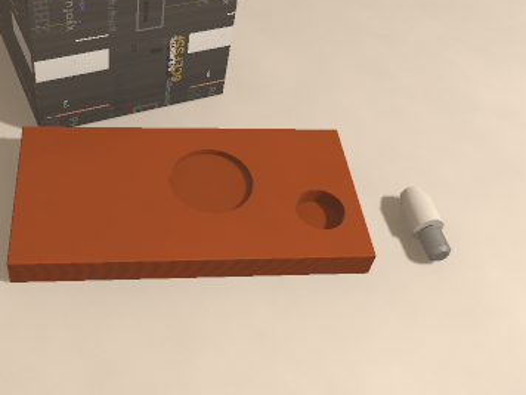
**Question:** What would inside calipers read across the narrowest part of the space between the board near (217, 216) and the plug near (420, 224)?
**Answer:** Around 2.1 cm

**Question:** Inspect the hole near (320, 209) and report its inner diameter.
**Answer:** Around 2.2 cm

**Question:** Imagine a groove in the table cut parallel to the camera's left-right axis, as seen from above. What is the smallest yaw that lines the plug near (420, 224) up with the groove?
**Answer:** Around 76°

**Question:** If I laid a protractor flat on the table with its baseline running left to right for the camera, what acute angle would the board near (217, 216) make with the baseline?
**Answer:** Around 9°

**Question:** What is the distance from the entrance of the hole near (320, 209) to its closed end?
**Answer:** Around 0.8 cm

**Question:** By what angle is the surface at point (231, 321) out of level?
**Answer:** Around 0°

